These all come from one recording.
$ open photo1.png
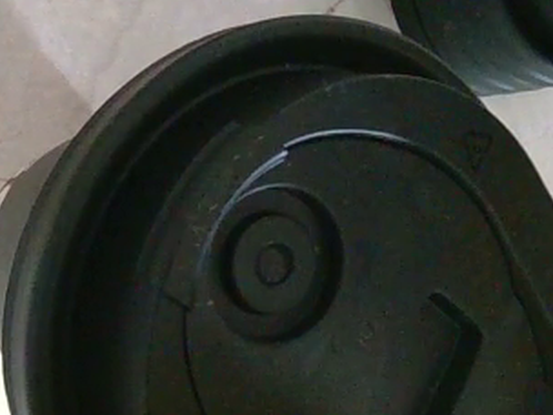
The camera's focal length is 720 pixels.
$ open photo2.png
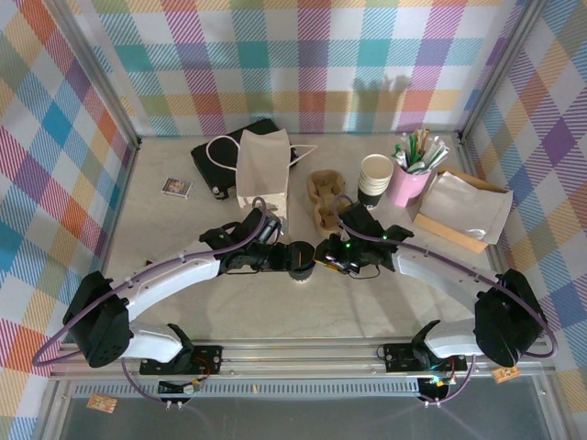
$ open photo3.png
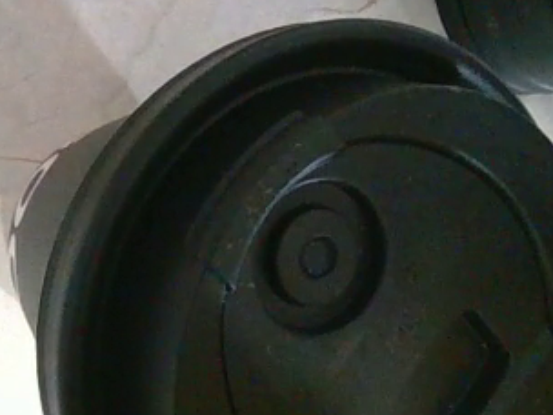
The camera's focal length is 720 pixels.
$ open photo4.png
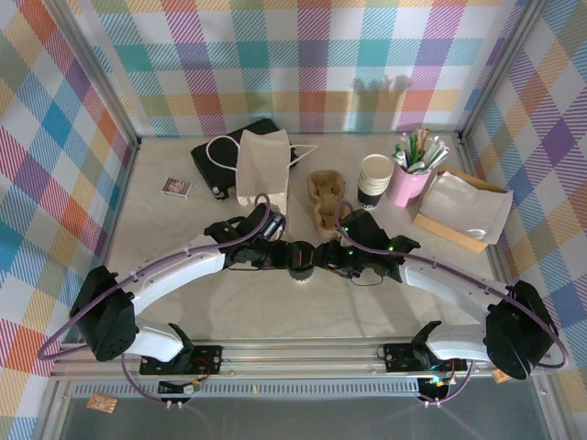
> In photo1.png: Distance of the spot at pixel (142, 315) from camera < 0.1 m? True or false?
true
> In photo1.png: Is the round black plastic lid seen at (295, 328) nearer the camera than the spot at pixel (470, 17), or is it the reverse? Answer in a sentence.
The round black plastic lid seen at (295, 328) is closer.
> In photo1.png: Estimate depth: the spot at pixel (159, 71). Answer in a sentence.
That's 0.086 m.
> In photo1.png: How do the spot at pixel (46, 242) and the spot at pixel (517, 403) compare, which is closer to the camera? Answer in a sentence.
The spot at pixel (46, 242) is in front.
